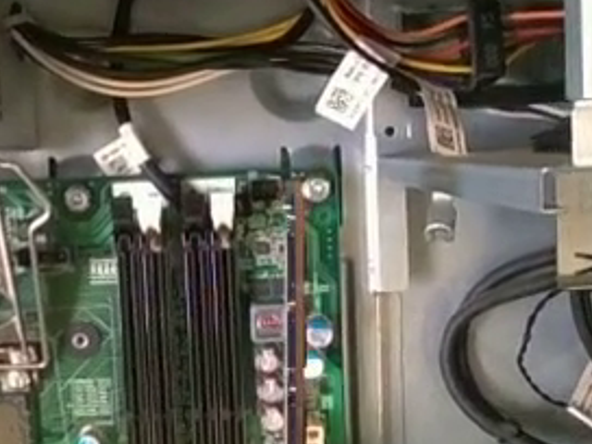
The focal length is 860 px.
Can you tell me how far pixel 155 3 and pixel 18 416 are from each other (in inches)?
5.30

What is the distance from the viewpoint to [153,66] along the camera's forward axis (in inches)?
9.89

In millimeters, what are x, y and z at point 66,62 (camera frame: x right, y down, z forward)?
(-66, -46, 243)

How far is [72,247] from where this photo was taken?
0.26 metres

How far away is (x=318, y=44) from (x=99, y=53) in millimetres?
66

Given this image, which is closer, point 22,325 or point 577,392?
point 22,325

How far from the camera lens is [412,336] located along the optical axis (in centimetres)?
28.5

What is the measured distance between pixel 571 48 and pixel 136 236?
161 mm

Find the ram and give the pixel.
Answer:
(297,325)

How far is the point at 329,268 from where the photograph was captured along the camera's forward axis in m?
0.27

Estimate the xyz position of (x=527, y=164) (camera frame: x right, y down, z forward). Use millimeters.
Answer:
(37, -9, 142)

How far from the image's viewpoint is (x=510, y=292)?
10.76 inches

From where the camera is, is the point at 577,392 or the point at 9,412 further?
the point at 577,392

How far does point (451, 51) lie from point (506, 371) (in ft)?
0.36

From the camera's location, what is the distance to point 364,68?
0.764 ft

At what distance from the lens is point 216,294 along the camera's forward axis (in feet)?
0.84

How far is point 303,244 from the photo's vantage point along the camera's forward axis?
0.26 meters

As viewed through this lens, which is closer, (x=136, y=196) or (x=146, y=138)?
(x=136, y=196)
